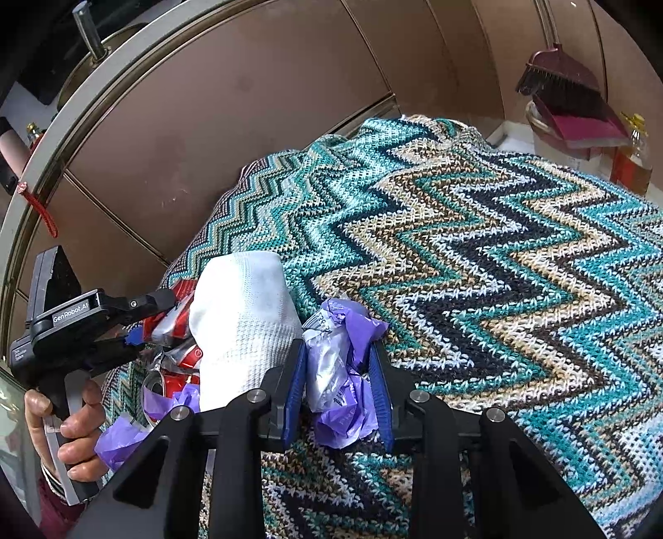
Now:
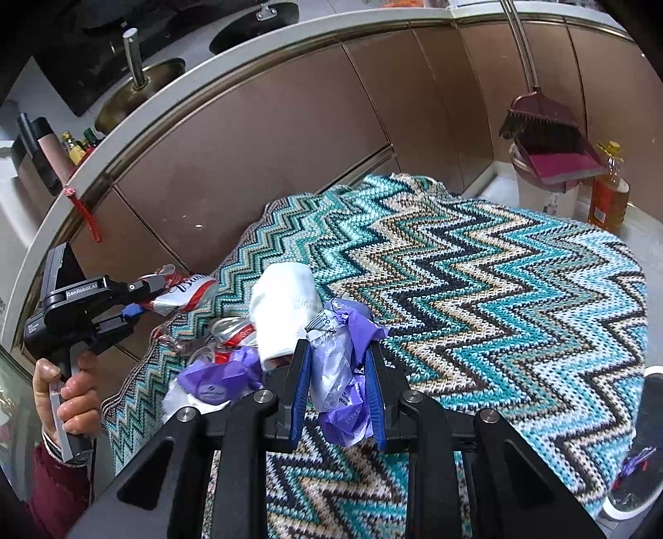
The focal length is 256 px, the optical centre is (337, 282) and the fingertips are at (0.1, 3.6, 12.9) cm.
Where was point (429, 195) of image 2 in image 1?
[462, 142]
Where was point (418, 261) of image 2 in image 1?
[456, 243]
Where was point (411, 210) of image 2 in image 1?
[438, 161]
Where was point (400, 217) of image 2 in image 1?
[422, 171]
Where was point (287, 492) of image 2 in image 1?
out of view
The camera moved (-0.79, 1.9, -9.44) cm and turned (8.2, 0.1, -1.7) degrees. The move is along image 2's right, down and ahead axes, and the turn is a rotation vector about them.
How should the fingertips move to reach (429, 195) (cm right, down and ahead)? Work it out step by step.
Match in image 1: (462, 142)
Lens distortion: too large to triangulate
Depth ~ 26.1 cm
Right of the camera ~ 10.2 cm
Down from the camera ~ -9.7 cm
Offset = (right, down, depth) - fingertips = (10.2, -9.7, 26.1) - (0.1, 3.6, 12.9) = (10.1, -13.3, 13.2) cm
Is that point where the fingertips would close? no
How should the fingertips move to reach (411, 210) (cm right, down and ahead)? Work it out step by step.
Match in image 1: (438, 161)
Lens distortion: too large to triangulate
Depth ~ 25.4 cm
Right of the camera ~ 7.8 cm
Down from the camera ~ -7.7 cm
Offset = (right, down, depth) - fingertips = (7.8, -7.7, 25.4) - (0.1, 3.6, 12.9) = (7.7, -11.3, 12.5) cm
Is that point where the fingertips would close? no
